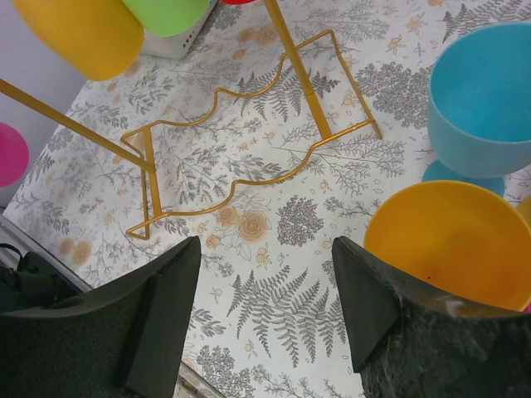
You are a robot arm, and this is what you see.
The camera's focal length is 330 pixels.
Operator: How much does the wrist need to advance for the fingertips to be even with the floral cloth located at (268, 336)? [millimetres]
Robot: 35
